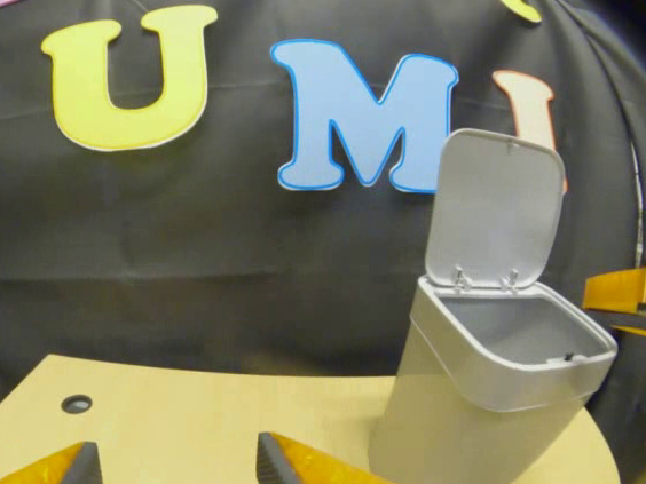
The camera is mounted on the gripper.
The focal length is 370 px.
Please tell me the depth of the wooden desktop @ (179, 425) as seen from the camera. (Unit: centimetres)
It's 49.6 cm away.

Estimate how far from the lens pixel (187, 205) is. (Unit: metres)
Looks like 0.634 m.

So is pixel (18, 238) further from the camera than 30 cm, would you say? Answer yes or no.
Yes.

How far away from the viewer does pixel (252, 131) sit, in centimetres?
Somewhere near 64.1 cm.

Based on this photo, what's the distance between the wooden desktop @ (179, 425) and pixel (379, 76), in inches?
Roughly 32.0 in in a straight line.

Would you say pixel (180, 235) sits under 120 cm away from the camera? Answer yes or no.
Yes.

